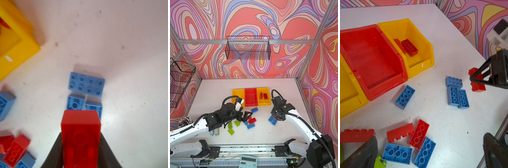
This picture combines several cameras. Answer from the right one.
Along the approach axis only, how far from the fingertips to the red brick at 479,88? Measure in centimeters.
17.3 centimeters
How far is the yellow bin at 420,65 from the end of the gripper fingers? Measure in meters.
0.265 meters
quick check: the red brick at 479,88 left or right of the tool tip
Right
